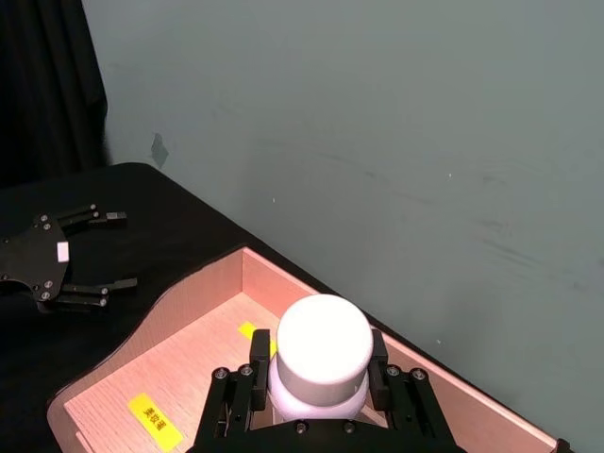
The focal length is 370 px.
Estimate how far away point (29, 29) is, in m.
0.737
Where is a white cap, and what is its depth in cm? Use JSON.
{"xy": [324, 334], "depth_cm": 13.3}
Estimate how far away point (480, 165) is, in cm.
33.9
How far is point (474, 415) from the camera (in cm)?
24.3
